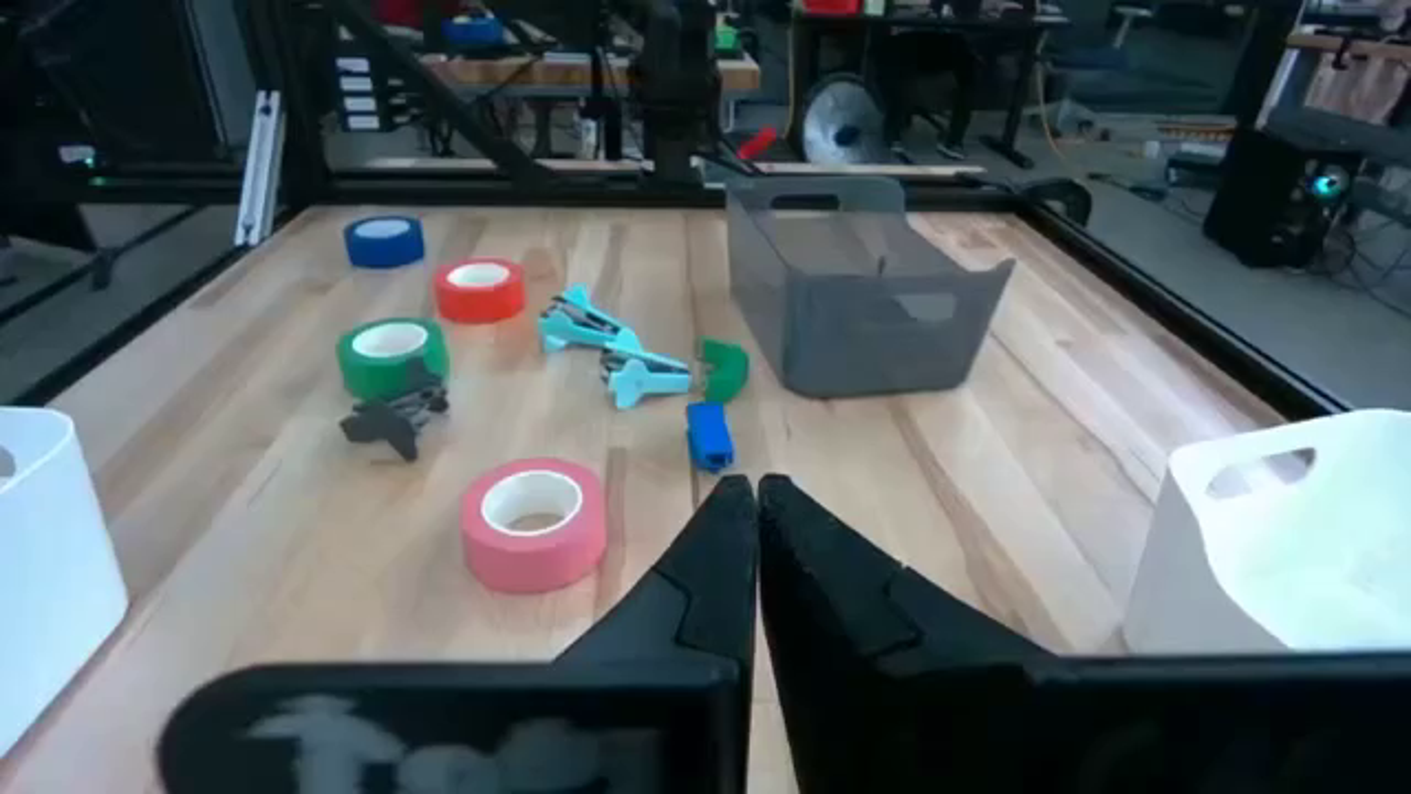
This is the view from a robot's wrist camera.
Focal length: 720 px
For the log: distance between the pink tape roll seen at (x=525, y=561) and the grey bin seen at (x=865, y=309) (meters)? 0.225
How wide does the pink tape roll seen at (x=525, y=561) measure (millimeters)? 59
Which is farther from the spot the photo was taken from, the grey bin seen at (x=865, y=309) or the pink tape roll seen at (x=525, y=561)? grey bin
